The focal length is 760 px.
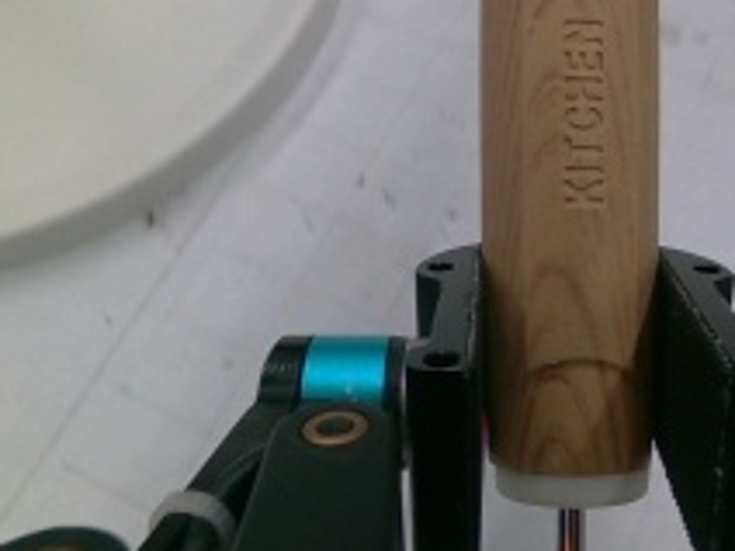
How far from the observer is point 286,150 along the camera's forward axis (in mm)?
201

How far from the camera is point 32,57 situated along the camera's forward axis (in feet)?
0.680

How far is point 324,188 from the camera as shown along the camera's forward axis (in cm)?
19.5

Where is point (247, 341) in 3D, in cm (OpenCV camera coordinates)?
(-2.7, 1.5, 18.2)

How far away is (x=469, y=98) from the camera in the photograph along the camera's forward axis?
0.657 feet

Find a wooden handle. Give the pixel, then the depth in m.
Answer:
(570,123), 0.094 m

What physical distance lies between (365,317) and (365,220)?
0.083 ft

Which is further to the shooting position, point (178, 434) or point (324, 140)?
point (324, 140)

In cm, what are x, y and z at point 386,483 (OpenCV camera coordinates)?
(0.2, 1.8, 6.5)

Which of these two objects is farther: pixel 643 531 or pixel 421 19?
pixel 421 19

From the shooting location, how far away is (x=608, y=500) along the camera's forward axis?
0.094m

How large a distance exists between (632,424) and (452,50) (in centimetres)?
13.9

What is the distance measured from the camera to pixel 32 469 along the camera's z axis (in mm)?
178

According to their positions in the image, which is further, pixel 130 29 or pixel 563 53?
pixel 130 29

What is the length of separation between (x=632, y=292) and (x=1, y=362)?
0.494ft

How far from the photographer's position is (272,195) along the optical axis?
196 millimetres

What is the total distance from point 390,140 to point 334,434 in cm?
13.5

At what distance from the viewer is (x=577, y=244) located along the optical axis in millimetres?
94
